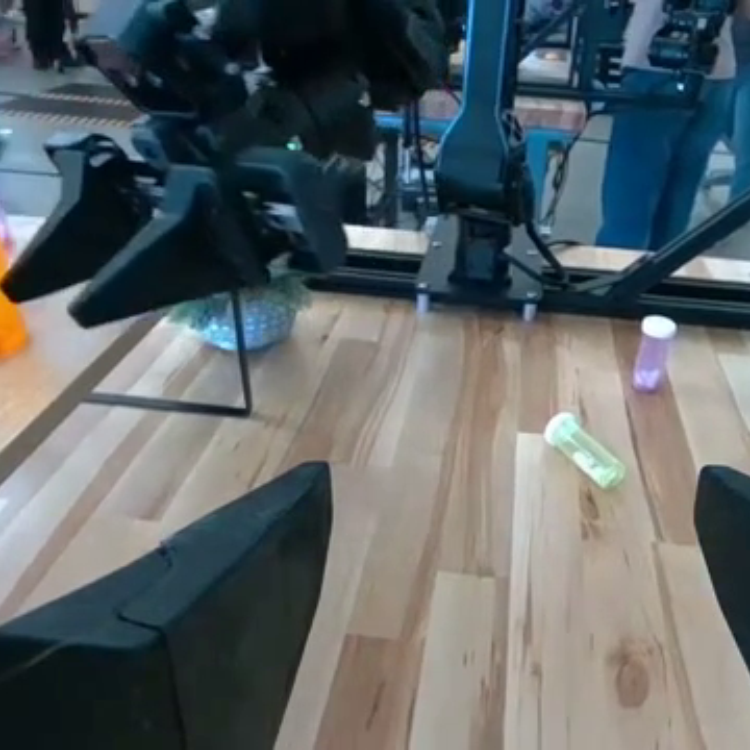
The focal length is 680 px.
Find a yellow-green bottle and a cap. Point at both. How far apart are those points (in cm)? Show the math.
Yellow-green bottle: pixel (571, 440), depth ≈ 49.3 cm
Cap: pixel (659, 326), depth ≈ 55.4 cm
Offset in the image plane ≈ 12.0 cm
Depth offset = 55.4 − 49.3 = 6.1 cm
Distance = √(offset in the image plane² + depth offset²) = √(12.0² + 6.1²) = 13.5 cm
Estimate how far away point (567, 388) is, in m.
0.573
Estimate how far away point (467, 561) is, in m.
0.410
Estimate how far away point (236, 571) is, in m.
0.070
